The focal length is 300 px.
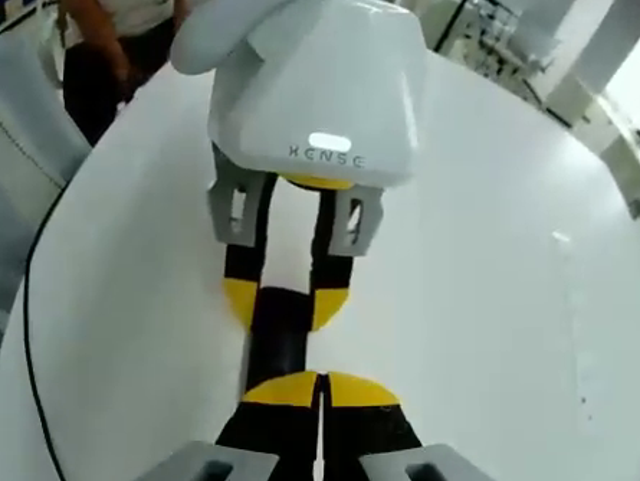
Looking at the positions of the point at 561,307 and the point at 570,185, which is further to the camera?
the point at 570,185

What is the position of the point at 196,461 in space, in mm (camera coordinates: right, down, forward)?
(-26, 49, 49)

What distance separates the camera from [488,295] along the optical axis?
0.893 ft

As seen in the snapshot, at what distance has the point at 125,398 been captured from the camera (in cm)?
15.8

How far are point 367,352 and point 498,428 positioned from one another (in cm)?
15.8

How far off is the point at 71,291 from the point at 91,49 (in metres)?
0.78

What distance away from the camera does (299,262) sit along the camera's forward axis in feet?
0.79

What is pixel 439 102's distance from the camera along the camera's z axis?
0.43 metres

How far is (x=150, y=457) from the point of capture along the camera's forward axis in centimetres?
14.3

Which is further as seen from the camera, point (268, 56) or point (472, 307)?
point (472, 307)

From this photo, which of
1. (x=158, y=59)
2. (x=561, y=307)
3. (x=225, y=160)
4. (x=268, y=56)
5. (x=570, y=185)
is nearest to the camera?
(x=268, y=56)

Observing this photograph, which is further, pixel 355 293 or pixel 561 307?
pixel 561 307

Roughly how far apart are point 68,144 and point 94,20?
0.61m

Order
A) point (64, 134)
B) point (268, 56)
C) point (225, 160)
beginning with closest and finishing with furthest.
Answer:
point (268, 56) → point (225, 160) → point (64, 134)

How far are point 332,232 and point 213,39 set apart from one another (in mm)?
117

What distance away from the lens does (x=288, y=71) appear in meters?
0.06

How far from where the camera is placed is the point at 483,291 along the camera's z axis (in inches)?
10.78

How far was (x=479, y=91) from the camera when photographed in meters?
0.52

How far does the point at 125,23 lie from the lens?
1.814ft

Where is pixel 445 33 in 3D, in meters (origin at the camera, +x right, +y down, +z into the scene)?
(0.773, -1.247, 1.428)

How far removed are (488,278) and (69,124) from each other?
459 mm

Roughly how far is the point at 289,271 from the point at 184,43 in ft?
0.63

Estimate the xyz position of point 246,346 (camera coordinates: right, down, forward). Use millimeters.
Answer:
(-51, 74, 200)
